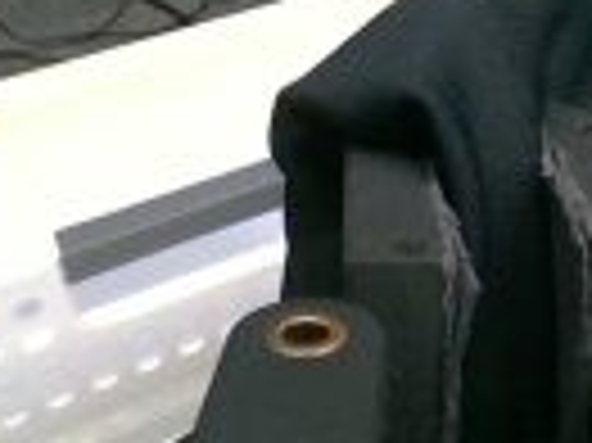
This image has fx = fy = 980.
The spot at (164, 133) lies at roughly 45.8 cm from the camera.
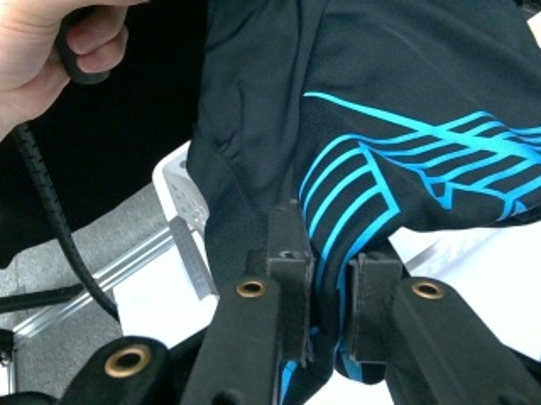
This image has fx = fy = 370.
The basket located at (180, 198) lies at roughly 32.3 cm from the camera.
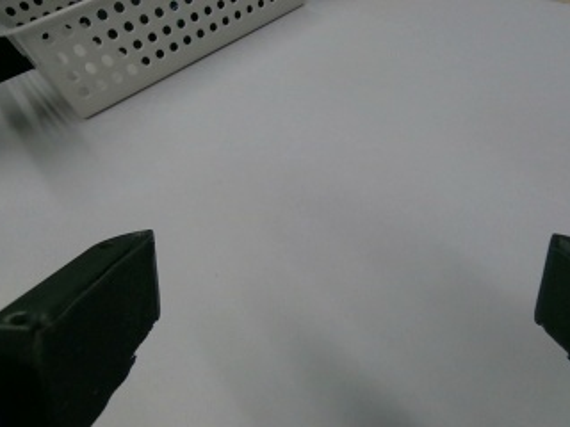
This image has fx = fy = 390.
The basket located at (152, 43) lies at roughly 35.1 cm from the camera.
